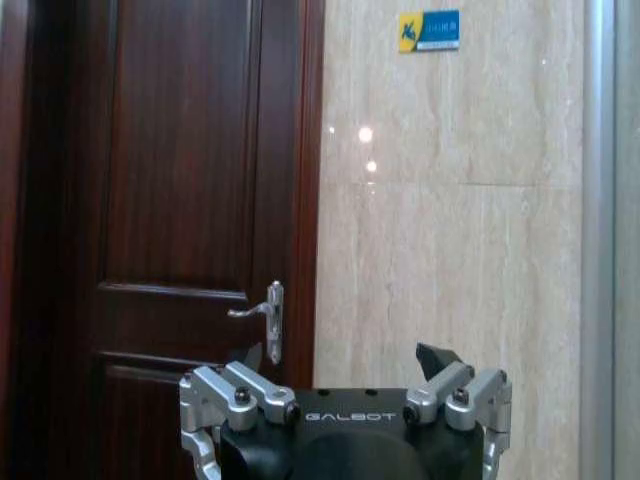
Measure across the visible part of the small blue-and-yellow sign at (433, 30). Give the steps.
Real size ≈ 12.0 cm
Endpoints: (399, 33), (459, 29)
Size in the image = √((459 - 399)² + (33 - 29)²) = 60 px
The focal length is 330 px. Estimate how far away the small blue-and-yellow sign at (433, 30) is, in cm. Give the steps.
Distance from the camera = focal length × real size / size in the image = 330 × 12.0 / 60 = 66.0 cm
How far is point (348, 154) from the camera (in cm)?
68.9
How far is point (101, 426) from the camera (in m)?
0.857
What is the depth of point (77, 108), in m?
0.906
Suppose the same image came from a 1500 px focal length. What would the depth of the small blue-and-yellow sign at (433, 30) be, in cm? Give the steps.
Distance from the camera = focal length × real size / size in the image = 1500 × 12.0 / 60 = 300.0 cm
